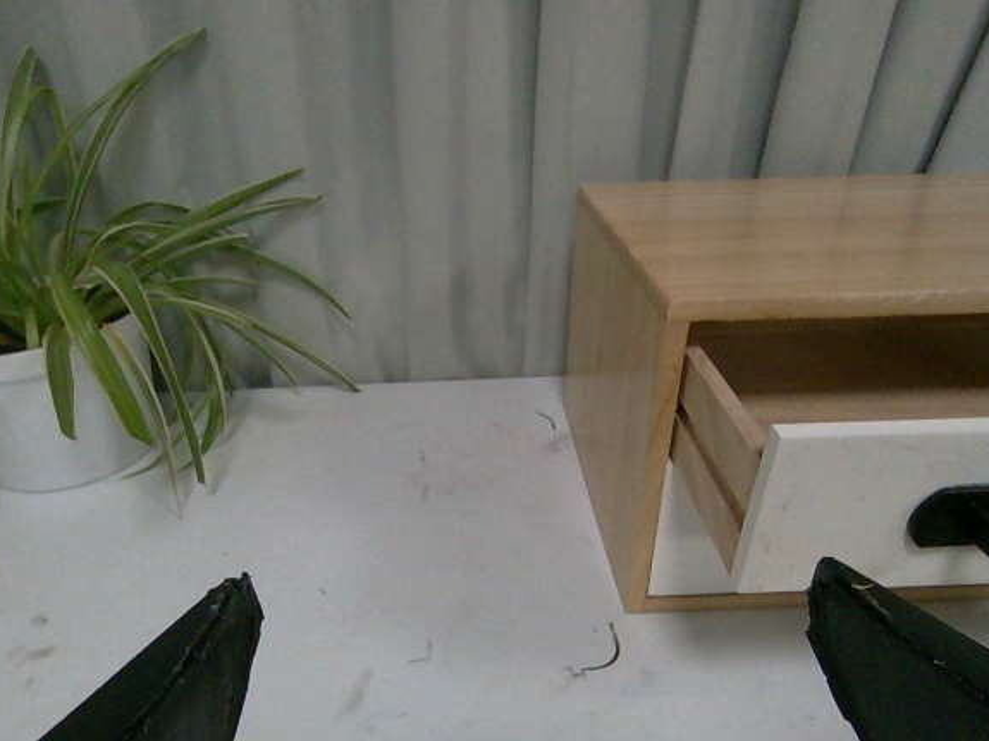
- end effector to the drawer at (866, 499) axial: 13 centimeters.
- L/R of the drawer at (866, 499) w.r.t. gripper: Right.
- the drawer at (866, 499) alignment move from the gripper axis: 15 centimeters right, then 9 centimeters down.
